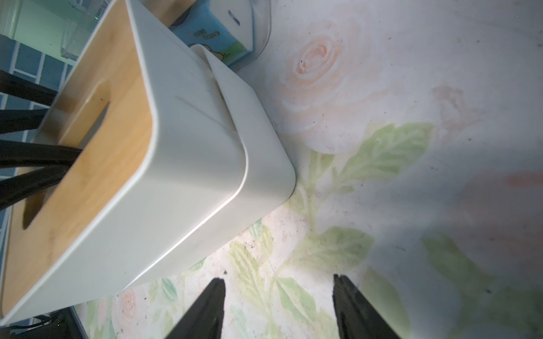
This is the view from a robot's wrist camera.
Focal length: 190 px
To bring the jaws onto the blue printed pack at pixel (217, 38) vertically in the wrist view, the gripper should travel 0.114 m up.
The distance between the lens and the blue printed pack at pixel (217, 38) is 0.171 m.
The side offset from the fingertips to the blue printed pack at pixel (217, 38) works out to 0.053 m to the left.
